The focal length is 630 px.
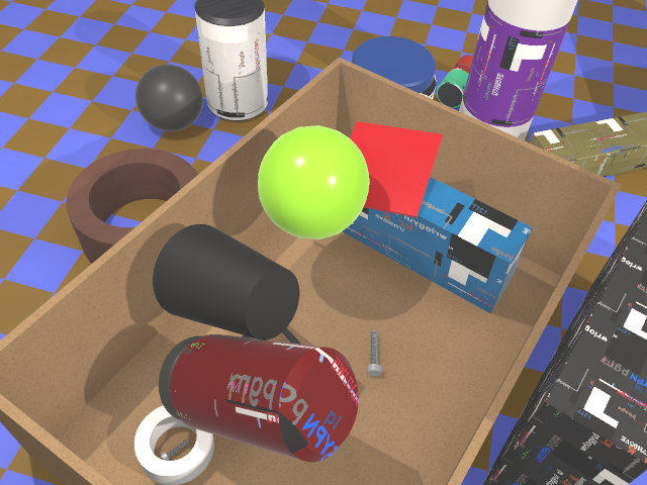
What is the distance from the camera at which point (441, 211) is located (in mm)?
486

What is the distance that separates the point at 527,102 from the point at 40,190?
47.5 cm

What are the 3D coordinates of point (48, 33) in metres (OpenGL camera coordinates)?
(-0.328, 0.249, -0.765)

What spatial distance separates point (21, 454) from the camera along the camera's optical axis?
452 mm

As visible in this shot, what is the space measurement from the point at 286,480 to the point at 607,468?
0.216 metres

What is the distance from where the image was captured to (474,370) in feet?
1.645

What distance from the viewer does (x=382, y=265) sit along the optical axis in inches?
22.19

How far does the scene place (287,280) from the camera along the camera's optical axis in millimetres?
401

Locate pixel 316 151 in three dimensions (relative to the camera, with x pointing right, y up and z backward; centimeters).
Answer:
(-0.4, 6.2, -43.1)

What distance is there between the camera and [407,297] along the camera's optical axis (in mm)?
543

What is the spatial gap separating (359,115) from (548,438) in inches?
13.52

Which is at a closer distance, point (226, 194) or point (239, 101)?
point (226, 194)

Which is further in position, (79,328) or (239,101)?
(239,101)

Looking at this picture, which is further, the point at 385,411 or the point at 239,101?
the point at 239,101

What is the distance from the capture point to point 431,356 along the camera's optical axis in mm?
508

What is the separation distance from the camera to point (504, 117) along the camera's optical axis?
0.623 metres

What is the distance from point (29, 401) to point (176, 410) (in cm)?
9.5
